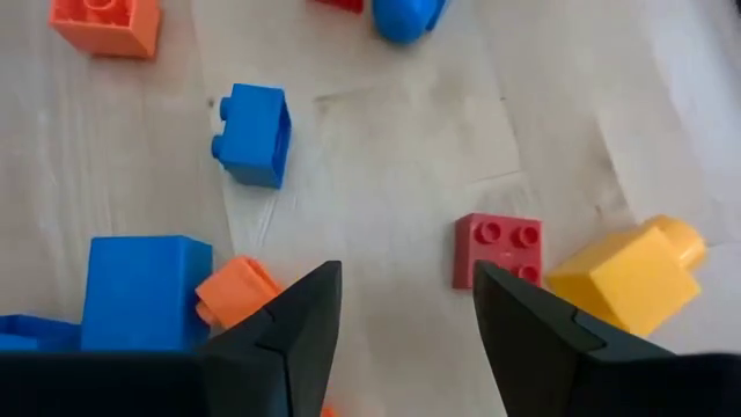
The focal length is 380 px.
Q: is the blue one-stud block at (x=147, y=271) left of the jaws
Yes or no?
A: Yes
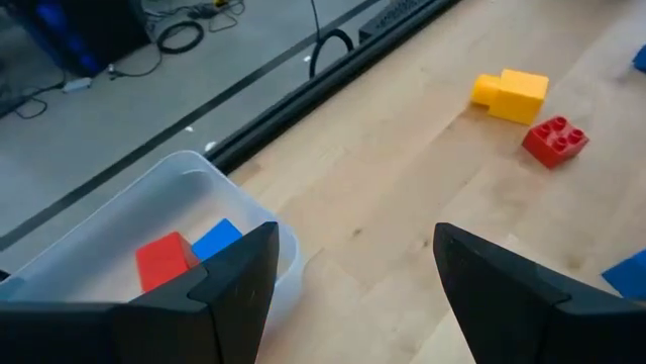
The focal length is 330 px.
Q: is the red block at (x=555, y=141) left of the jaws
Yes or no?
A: No
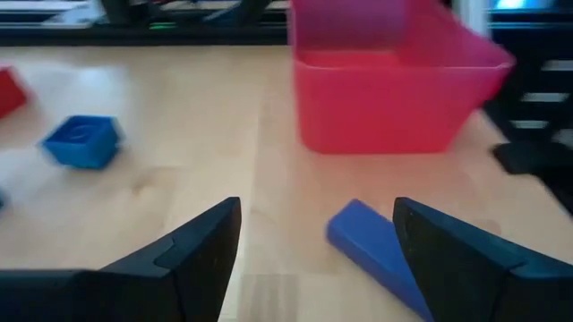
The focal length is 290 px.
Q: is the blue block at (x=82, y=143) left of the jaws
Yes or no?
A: Yes
